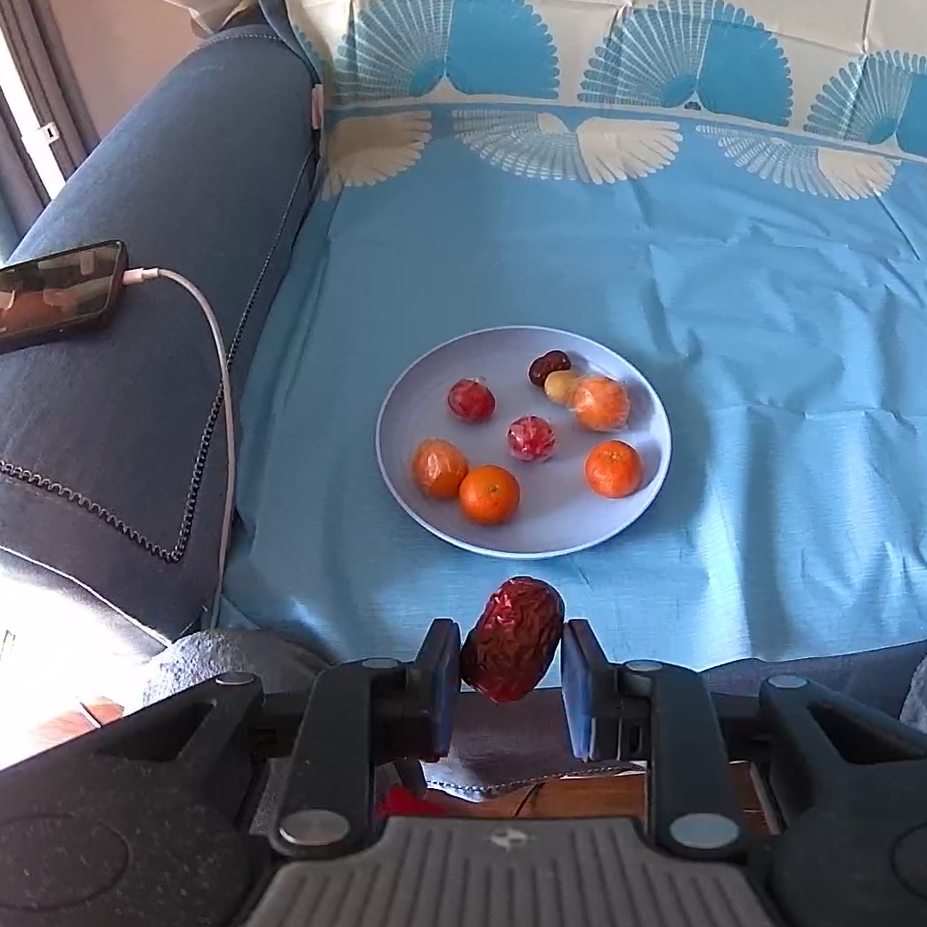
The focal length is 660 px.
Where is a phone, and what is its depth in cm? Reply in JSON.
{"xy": [26, 304], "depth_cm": 31.3}
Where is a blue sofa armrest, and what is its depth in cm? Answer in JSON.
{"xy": [70, 468], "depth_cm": 28.9}
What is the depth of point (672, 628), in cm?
38.9
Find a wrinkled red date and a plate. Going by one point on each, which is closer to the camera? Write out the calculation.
Wrinkled red date: pixel (511, 645), depth ≈ 13.7 cm
Plate: pixel (560, 516), depth ≈ 42.5 cm
Comparison: 13.7 < 42.5
Closer to the camera: wrinkled red date
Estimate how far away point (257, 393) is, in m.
0.47
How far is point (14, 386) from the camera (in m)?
0.29
